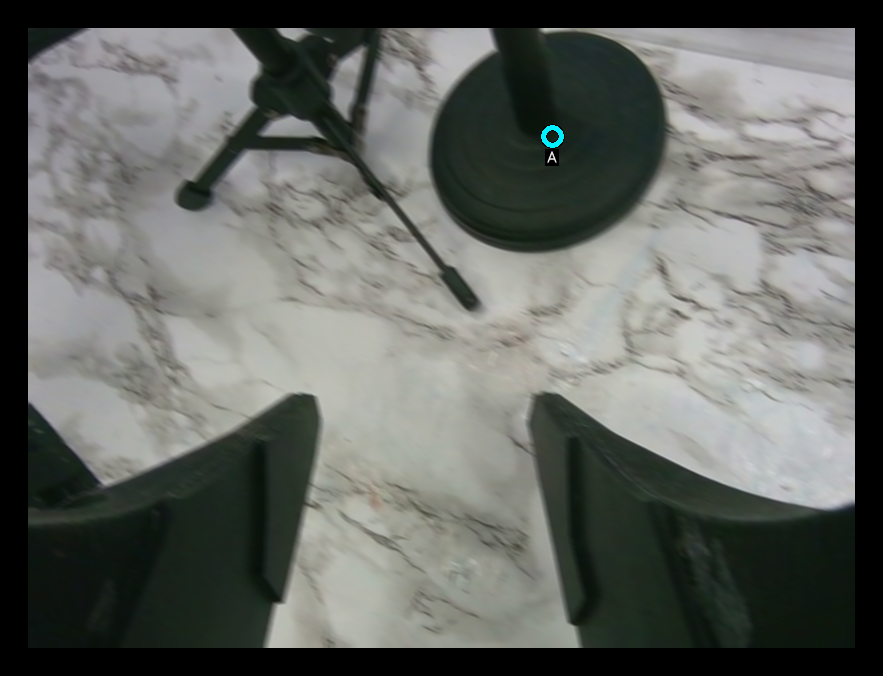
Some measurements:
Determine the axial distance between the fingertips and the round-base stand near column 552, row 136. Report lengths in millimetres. 131 millimetres
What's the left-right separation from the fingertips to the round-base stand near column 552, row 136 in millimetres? 54 millimetres right
